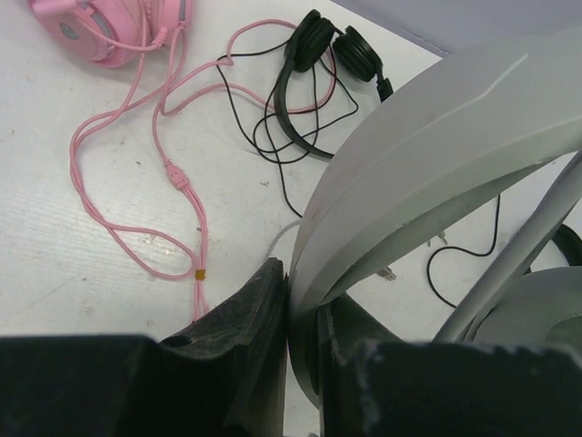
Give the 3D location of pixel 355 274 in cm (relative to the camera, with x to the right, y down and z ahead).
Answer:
(1.7, 1.4, 10.0)

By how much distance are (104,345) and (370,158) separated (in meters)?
0.07

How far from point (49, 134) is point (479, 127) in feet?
1.43

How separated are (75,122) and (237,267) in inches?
8.85

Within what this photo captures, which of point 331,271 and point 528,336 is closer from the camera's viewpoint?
point 331,271

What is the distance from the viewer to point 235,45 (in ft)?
1.59

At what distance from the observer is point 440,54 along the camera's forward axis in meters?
0.59

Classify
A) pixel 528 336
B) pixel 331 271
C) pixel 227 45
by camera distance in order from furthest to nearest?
pixel 227 45
pixel 528 336
pixel 331 271

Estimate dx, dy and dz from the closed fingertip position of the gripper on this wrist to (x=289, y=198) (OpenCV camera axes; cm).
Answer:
(-0.5, -4.4, 33.3)

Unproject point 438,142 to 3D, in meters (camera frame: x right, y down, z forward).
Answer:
(0.031, -0.016, 0.080)

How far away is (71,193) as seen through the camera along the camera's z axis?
1.327 feet

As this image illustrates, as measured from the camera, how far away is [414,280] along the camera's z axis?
526 millimetres

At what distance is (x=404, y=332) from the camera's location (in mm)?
510

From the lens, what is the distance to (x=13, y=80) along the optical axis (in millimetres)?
401

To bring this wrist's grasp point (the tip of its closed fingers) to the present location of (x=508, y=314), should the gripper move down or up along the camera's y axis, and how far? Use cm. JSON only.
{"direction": "down", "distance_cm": 2.4}

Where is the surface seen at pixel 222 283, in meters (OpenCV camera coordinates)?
(-0.075, 0.072, 0.442)

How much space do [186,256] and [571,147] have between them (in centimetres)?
40.3

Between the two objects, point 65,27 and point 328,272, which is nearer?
point 328,272

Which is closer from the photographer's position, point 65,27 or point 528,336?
point 528,336

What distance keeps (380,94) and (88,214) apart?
0.38 m

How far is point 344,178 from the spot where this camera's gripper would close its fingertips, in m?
0.06

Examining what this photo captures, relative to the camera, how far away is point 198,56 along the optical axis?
0.47 metres

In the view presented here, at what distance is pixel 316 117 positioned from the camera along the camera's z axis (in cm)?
50.7

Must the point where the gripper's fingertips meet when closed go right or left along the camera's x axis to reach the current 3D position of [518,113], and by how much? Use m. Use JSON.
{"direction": "right", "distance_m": 0.039}

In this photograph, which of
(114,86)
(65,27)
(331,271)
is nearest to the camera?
(331,271)

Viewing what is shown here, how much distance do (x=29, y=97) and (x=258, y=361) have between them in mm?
438

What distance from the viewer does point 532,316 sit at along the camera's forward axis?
160mm
